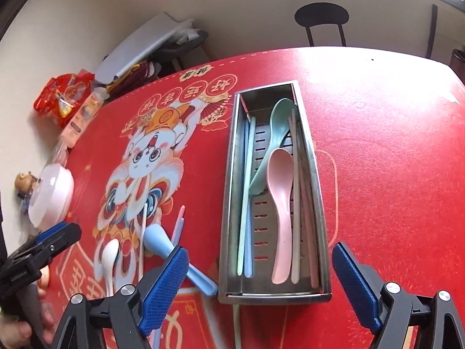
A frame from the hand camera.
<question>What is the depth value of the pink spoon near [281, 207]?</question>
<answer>approx. 211 mm</answer>
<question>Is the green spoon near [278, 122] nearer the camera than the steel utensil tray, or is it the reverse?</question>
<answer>the steel utensil tray</answer>
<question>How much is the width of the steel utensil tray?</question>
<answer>approx. 97 mm</answer>
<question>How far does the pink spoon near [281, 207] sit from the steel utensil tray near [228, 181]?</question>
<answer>approx. 62 mm</answer>
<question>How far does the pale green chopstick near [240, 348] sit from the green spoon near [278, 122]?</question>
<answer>approx. 284 mm</answer>
